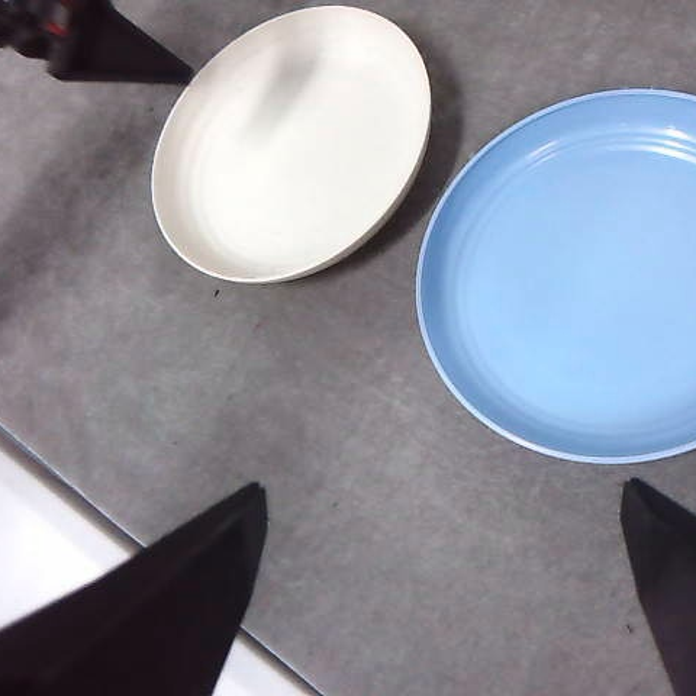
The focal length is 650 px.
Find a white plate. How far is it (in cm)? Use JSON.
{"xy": [295, 138], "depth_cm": 44.4}
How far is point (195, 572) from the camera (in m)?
0.093
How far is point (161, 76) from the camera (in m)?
0.413
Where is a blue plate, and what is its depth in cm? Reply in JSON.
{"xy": [624, 271], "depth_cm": 34.5}
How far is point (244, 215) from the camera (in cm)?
43.8
